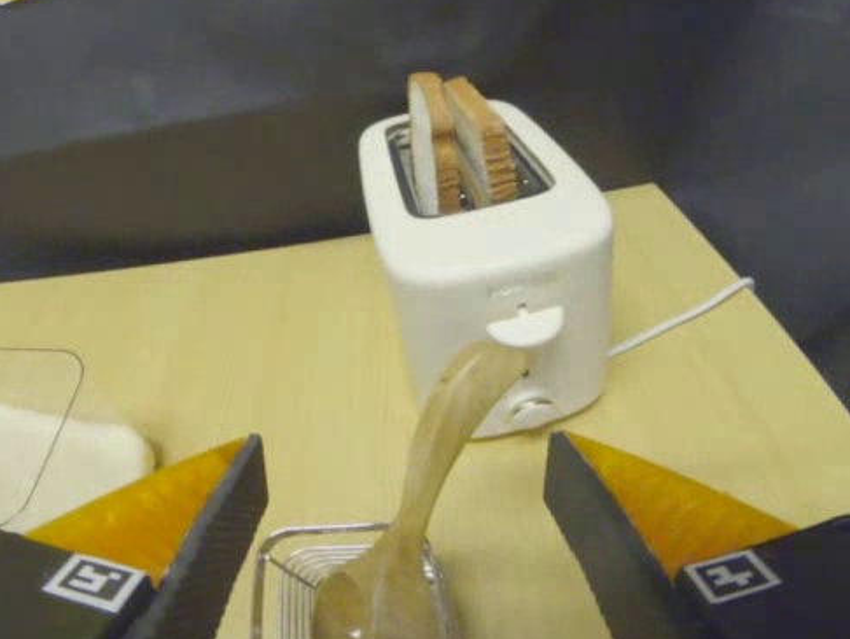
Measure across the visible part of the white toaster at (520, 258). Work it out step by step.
Physical size ≈ 10.7 cm
Edge pixels: (390, 291), (610, 236)
Size in pixels = √((610 − 390)² + (291 − 236)²) = 227 px
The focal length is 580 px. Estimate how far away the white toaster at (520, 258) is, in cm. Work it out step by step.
Depth = focal length × physical size ÷ size in pixels = 580 × 10.7 ÷ 227 = 27.3 cm
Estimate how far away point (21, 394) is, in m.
0.434
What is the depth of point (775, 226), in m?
0.463
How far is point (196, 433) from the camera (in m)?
0.375
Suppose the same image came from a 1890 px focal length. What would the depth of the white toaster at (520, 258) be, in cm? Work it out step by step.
Depth = focal length × physical size ÷ size in pixels = 1890 × 10.7 ÷ 227 = 89.1 cm
